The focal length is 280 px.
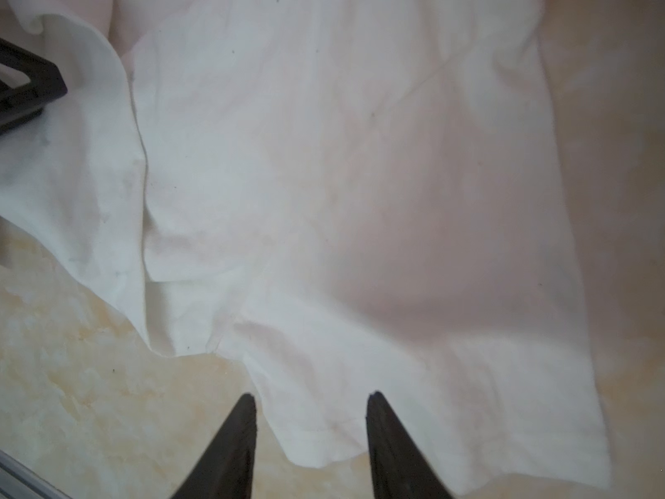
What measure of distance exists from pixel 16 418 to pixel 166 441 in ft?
0.620

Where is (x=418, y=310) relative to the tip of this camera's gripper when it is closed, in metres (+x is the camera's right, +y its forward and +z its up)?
(0.054, 0.059, 0.020)

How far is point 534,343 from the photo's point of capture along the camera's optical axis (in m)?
0.144

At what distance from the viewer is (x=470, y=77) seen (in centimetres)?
13.5

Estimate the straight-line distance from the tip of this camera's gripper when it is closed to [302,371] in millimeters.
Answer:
79

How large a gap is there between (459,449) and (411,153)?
0.149 metres

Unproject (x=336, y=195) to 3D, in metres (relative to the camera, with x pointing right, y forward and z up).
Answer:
(0.001, 0.150, 0.027)

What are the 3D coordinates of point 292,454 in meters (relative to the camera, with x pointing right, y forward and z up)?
(-0.027, 0.181, -0.126)

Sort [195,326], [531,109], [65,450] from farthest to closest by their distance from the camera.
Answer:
[65,450]
[195,326]
[531,109]

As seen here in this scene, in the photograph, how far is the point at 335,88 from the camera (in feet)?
0.466

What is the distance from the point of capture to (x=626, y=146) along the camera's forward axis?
0.423 feet

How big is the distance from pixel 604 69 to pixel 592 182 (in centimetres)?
4.4

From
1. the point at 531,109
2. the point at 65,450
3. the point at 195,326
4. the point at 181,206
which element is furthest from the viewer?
the point at 65,450

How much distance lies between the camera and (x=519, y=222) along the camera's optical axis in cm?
13.9

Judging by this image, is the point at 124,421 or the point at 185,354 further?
the point at 124,421

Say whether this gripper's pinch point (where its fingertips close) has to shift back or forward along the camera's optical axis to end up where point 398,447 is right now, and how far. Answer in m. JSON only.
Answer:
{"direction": "back", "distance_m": 0.023}

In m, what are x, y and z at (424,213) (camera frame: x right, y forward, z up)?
(0.045, 0.145, 0.017)

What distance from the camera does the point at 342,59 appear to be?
0.458ft

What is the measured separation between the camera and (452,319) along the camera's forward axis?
0.491 feet

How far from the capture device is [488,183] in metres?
0.139

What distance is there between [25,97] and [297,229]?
0.147 meters

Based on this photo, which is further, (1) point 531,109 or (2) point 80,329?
(2) point 80,329

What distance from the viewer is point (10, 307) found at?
233 mm

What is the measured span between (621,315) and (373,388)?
0.118 meters

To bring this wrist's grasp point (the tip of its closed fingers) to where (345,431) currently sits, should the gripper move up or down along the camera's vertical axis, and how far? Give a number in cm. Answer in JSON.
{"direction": "down", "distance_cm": 5.2}

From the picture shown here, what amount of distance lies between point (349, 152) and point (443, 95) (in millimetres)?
49
